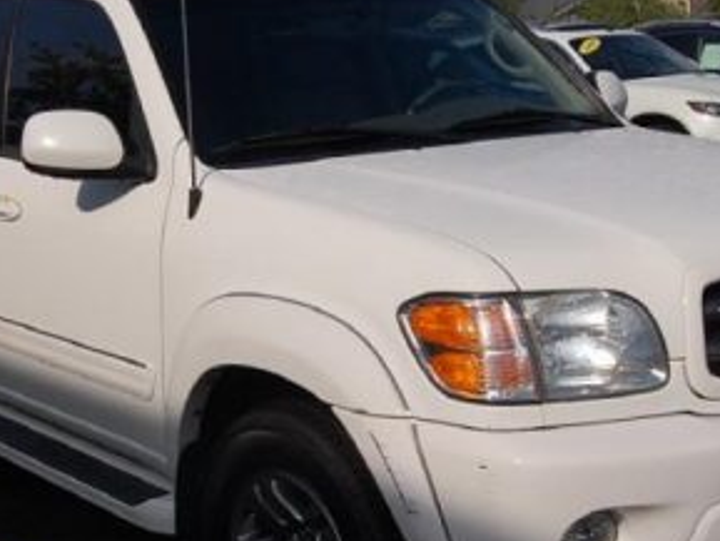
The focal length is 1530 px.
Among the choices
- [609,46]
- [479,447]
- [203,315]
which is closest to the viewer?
[479,447]

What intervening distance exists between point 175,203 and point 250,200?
12.3 inches

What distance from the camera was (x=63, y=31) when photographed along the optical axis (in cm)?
494

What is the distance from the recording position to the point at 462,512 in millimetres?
3387

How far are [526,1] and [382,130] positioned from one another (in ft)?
251

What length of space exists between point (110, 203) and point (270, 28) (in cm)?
74

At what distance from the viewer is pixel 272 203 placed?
12.9ft

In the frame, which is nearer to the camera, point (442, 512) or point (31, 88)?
point (442, 512)

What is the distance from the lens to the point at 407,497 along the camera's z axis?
11.4 ft

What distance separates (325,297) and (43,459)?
4.86 feet

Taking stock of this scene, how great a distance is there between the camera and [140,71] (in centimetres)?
451

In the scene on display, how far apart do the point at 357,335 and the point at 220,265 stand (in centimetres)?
57

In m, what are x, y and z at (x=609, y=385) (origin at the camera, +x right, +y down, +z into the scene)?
(0.56, 0.26, 3.46)

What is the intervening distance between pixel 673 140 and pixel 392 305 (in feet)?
5.50

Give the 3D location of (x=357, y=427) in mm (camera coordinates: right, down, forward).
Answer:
(-6, 365, 3547)

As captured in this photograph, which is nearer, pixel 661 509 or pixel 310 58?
pixel 661 509

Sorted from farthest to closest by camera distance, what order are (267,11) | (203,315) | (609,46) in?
(609,46), (267,11), (203,315)

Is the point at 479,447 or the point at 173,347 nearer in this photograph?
the point at 479,447

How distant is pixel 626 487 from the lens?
336 centimetres

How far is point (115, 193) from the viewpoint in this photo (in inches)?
175

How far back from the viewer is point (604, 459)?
3349 mm

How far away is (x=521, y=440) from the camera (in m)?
3.37

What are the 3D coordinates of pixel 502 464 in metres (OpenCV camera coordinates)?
(0.31, 0.42, 3.34)
